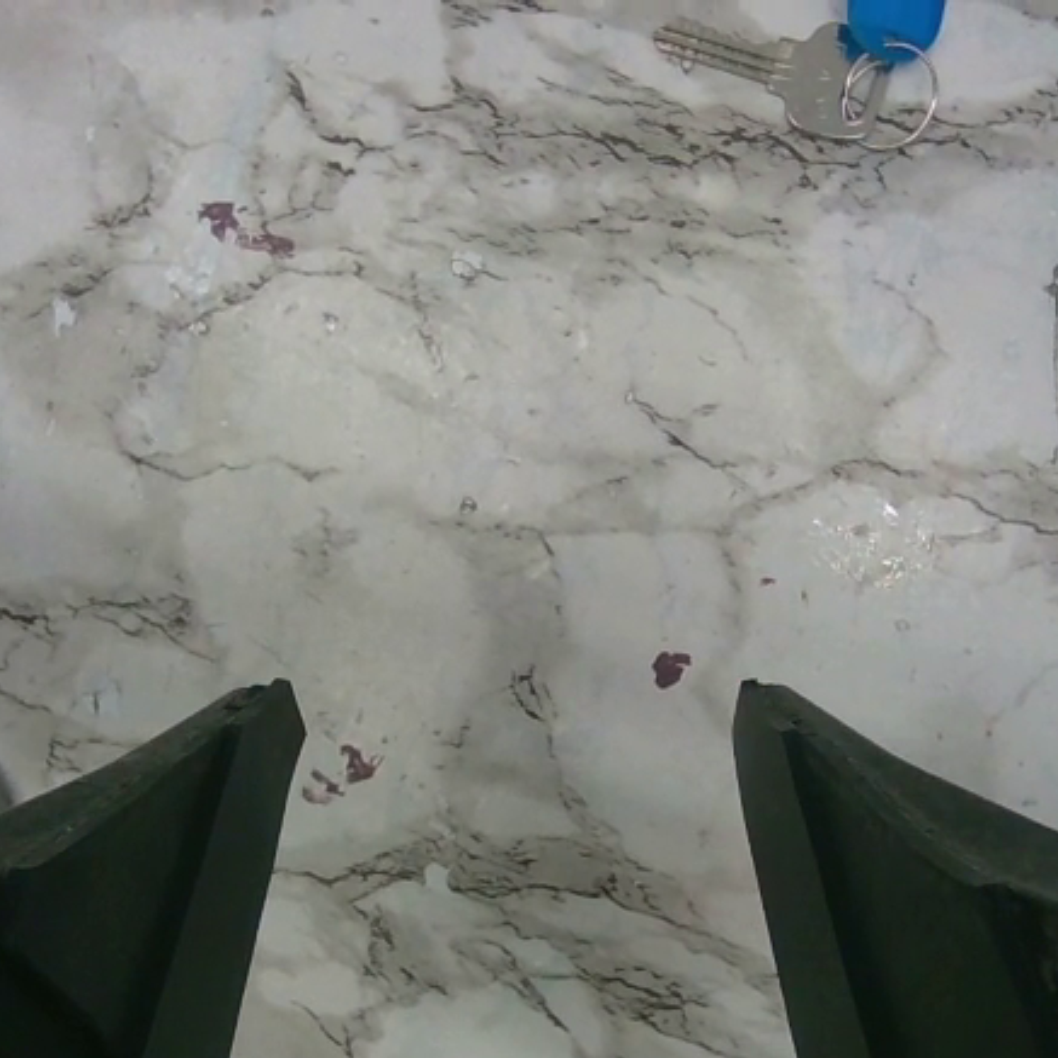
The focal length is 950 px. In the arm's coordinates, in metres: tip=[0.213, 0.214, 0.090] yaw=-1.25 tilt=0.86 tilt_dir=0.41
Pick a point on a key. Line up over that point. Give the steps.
Key: pixel (805, 73)
Where the gripper would land: (556, 667)
Gap right in the picture ≈ 0.058 m
Gap up in the picture ≈ 0.134 m
Picture right, in the arm's axes = (cos(yaw), sin(yaw)) = (cos(-1.25), sin(-1.25)) = (0.315, -0.949)
Picture up, in the arm's axes = (-sin(yaw), cos(yaw)) = (0.949, 0.315)
Move = gap right · picture right + gap up · picture up = 0.058 · (0.315, -0.949) + 0.134 · (0.949, 0.315) = (0.145, -0.013) m
Target = tip + move = (0.213, 0.214) + (0.145, -0.013) = (0.358, 0.201) m
Length of the move = √(0.145² + (-0.013)²) = 0.146 m
Lined up to begin with (within 0.02 m)? 0.146 ≥ 0.02, so no
